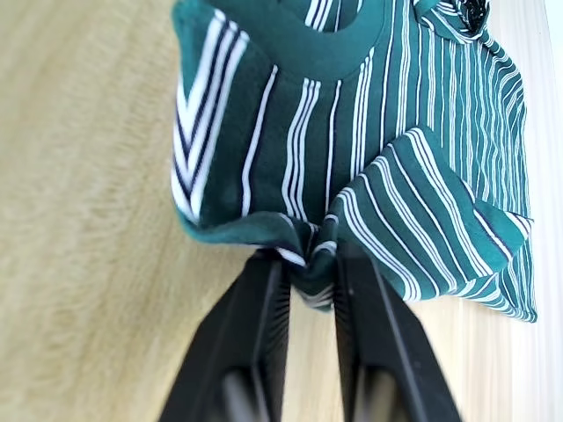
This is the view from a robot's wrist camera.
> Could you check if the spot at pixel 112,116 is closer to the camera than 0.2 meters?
Yes.
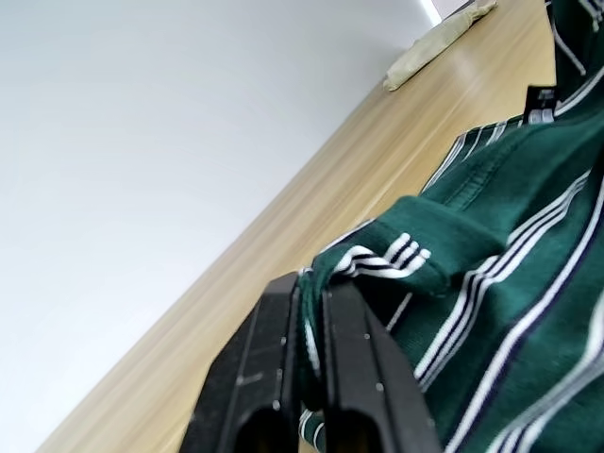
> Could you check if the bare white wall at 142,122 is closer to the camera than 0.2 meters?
No.
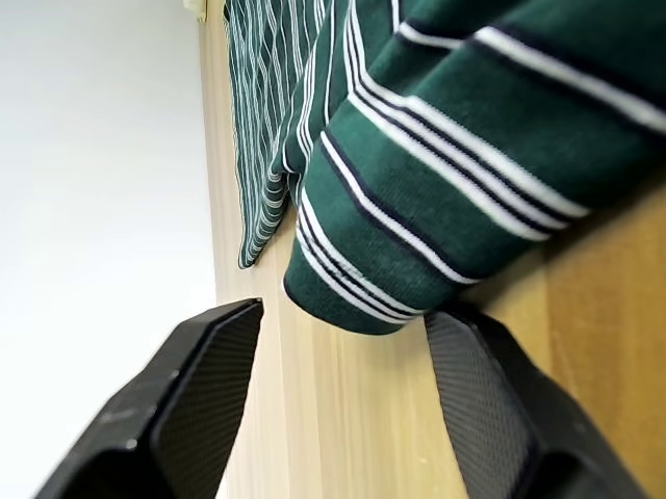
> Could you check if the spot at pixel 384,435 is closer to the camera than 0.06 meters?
No.
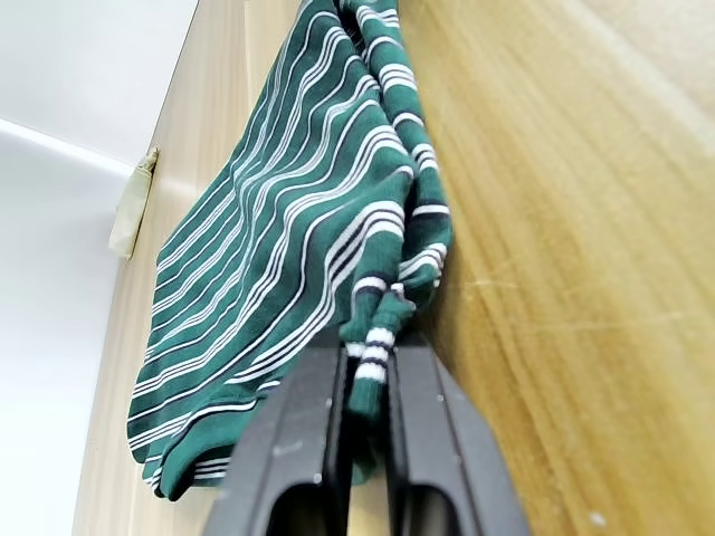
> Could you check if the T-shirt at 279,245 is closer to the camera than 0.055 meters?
No.
